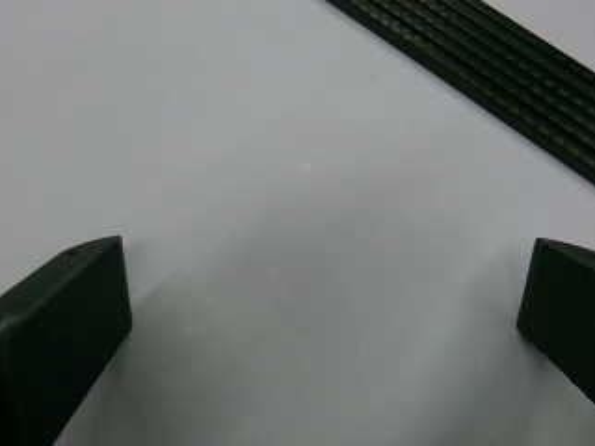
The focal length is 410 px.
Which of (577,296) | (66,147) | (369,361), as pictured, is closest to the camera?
(577,296)

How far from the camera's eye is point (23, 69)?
0.133 meters

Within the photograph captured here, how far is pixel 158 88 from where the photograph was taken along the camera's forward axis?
0.130 metres

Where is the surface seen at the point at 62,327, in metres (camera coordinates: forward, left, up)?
(0.063, 0.037, -0.017)

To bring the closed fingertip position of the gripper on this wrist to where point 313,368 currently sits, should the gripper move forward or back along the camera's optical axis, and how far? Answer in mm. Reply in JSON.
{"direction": "back", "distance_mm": 20}

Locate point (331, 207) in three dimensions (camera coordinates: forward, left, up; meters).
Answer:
(0.112, -0.009, 0.004)

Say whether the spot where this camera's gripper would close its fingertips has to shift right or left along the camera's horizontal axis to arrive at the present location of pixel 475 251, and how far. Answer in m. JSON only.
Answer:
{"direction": "right", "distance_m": 0.040}

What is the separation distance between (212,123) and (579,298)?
102 mm

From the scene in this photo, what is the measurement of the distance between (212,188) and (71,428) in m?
0.066

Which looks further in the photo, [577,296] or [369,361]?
[369,361]

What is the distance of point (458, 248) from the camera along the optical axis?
0.107m

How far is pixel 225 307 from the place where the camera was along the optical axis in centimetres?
10.0

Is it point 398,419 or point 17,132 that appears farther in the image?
point 17,132

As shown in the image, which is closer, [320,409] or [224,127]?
[320,409]

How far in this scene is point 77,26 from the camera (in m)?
0.142

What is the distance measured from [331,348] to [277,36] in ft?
0.348

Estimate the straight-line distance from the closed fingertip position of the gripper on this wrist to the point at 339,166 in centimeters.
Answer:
2.5

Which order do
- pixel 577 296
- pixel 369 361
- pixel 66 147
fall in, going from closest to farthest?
pixel 577 296 → pixel 369 361 → pixel 66 147

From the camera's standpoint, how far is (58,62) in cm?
13.5

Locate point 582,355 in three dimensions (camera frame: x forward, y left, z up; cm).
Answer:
(7.2, -5.1, -2.4)

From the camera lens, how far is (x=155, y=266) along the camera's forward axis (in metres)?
0.104

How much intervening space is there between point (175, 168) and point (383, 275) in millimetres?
66

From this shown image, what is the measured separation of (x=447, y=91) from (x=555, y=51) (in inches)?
1.54

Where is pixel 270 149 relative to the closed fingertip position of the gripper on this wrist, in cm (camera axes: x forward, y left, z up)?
(0.6, 1.5, 2.9)

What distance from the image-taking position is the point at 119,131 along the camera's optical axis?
0.401 ft

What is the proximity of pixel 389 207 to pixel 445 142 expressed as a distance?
0.029 m

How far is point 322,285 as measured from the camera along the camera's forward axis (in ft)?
0.336
